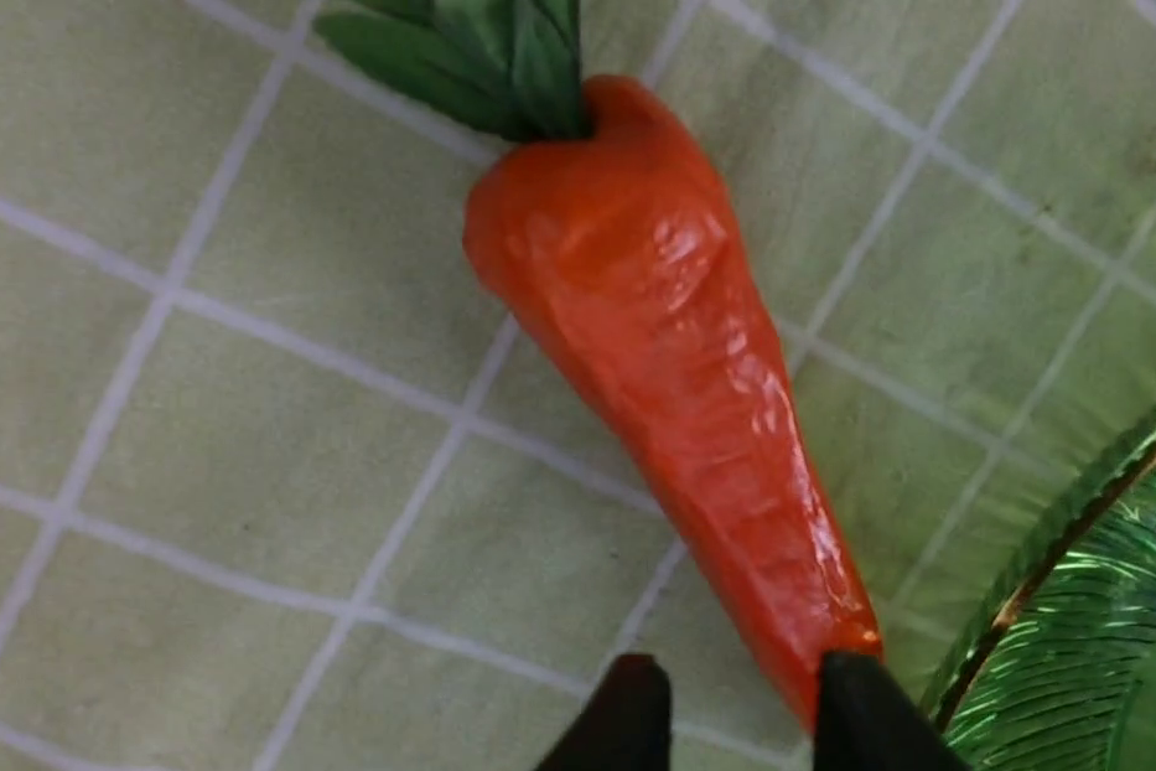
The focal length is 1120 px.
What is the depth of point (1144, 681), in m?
0.248
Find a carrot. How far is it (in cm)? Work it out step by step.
Position in the image: (601, 239)
Opposite edges: (564, 374), (743, 245)
Span in the image = √((743 - 564)² + (374 - 245)²) = 221 px
Real span ≈ 3.2 cm
Distance = focal length × real span / span in the image = 1120 × 3.2 / 221 = 16.2 cm
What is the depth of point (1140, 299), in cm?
21.6
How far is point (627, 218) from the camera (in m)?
0.150
